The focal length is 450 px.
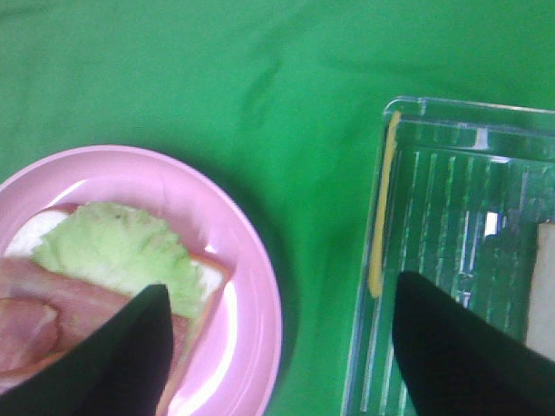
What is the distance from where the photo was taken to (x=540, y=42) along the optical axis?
0.958 ft

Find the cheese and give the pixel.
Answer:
(380, 210)

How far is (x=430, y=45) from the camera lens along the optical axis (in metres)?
0.30

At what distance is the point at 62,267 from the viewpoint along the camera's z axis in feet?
0.90

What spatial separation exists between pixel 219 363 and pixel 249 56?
8.04 inches

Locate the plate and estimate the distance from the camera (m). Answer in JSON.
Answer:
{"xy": [248, 301], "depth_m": 0.291}

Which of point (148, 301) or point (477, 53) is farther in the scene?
point (477, 53)

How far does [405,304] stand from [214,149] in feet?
0.71

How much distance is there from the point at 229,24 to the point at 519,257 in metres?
0.24

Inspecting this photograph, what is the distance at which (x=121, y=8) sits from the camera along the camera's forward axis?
1.034 ft

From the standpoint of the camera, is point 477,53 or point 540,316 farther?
point 477,53

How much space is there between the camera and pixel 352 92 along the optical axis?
0.30 m

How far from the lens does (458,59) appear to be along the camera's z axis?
29.5cm

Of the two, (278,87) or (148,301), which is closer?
(148,301)

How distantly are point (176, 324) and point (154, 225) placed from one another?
0.195ft

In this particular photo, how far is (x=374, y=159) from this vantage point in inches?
11.61

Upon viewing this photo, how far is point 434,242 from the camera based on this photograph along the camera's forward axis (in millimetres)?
292

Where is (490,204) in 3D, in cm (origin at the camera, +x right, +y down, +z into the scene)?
(13.5, -0.2, 29.2)

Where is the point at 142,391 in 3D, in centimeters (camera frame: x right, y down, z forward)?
(-2.9, 3.9, 9.8)
